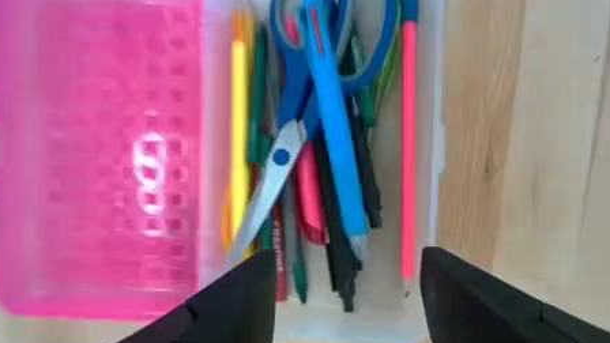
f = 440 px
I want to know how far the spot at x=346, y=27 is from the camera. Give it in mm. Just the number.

255

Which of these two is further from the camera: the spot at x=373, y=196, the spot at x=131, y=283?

spot at x=131, y=283

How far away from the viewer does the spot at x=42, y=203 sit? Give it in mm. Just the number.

306

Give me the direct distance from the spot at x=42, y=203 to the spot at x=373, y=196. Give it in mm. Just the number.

228

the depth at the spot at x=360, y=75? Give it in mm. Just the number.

246

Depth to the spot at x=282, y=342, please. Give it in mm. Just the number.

279

